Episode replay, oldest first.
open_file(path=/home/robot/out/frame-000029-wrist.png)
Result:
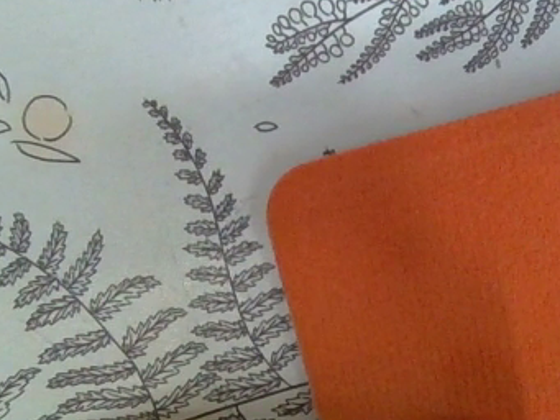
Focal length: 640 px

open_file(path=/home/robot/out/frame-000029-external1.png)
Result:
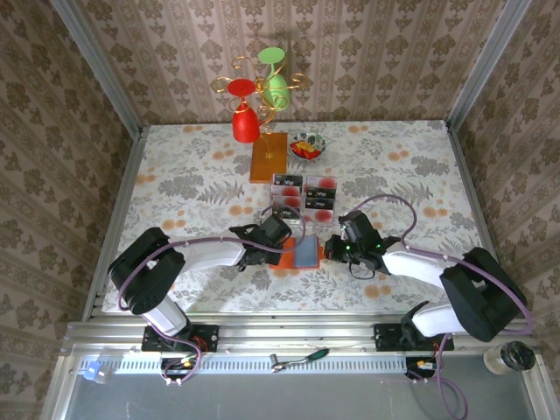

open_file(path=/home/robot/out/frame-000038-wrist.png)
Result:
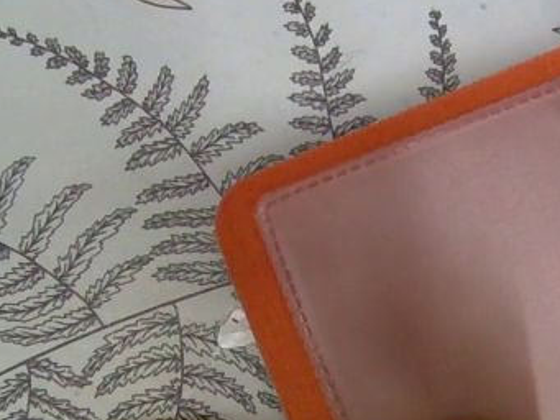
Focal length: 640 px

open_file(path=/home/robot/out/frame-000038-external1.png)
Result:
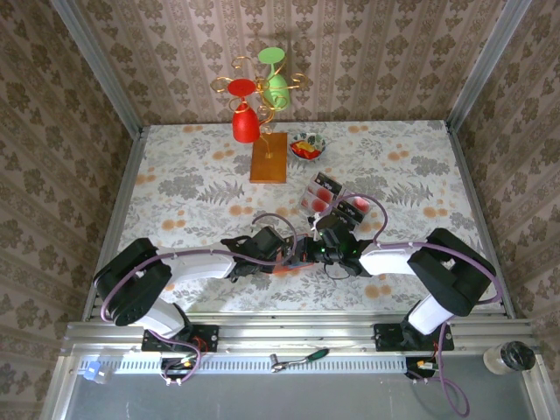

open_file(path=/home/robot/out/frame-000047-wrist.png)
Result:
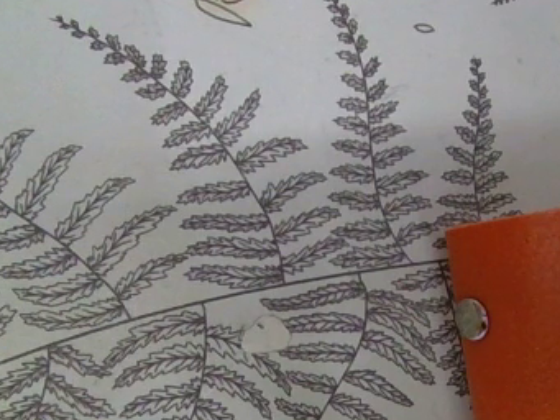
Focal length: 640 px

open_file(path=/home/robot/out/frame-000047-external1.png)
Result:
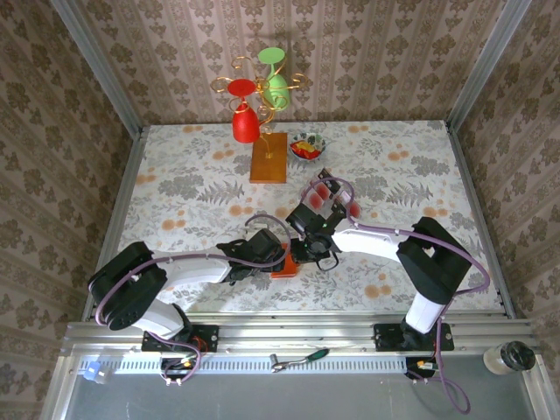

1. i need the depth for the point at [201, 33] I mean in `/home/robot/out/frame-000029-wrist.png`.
9.9 cm
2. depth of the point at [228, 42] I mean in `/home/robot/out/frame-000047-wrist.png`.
10.7 cm
